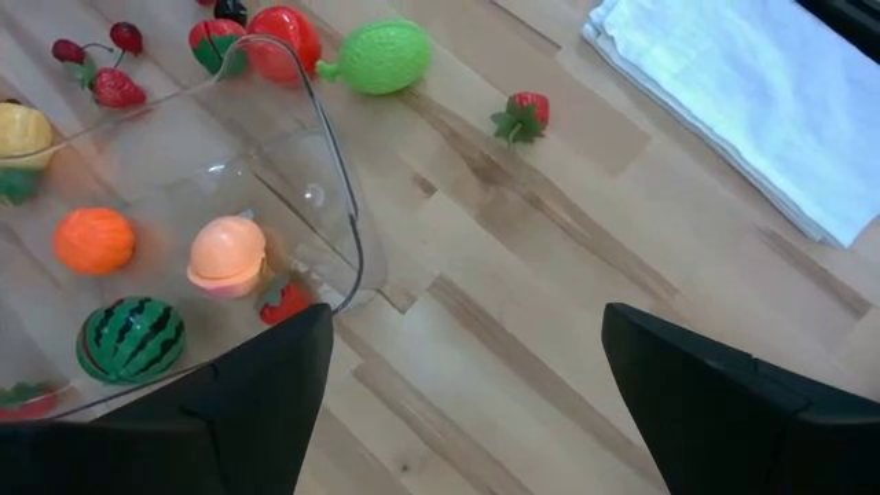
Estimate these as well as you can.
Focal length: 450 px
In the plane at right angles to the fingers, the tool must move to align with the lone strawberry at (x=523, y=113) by forty-eight millimetres to the right and thirty-three millimetres up.
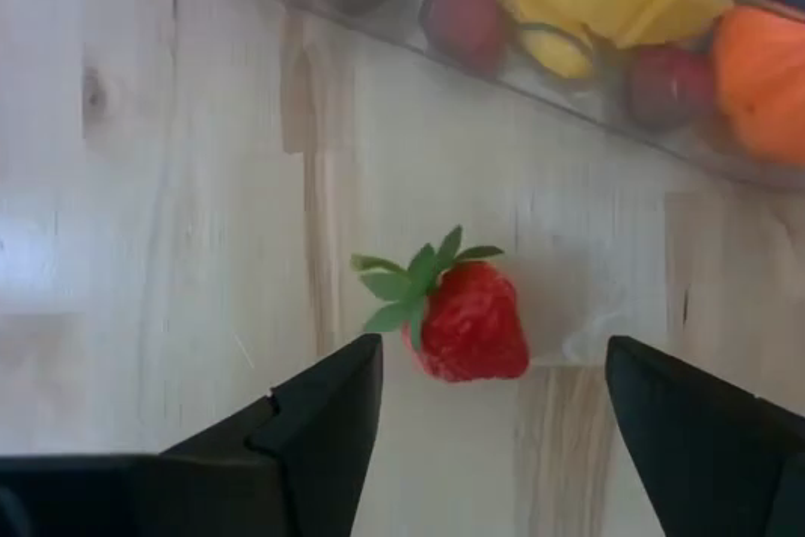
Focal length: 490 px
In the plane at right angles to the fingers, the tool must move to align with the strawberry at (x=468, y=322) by six millimetres to the left and two millimetres up.
